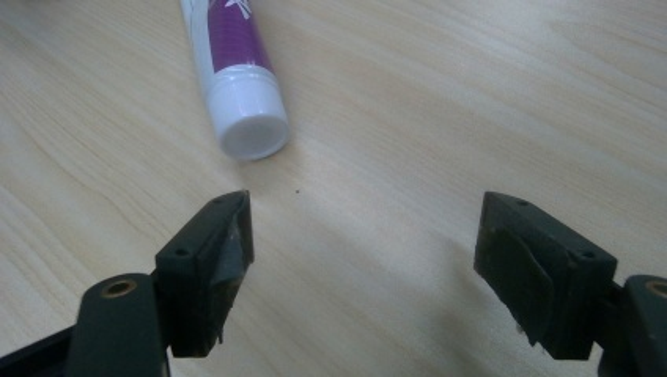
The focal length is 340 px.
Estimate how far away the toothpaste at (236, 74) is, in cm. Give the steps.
True span ≈ 2.6 cm
Opposite edges: (201, 86), (270, 63)
Span in pixels = √((270 − 201)² + (86 − 63)²) = 73 px
Depth = focal length × true span ÷ span in pixels = 340 × 2.6 ÷ 73 = 12.1 cm
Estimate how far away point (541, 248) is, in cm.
6.9
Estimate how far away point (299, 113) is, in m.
0.150
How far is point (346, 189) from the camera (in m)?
0.134
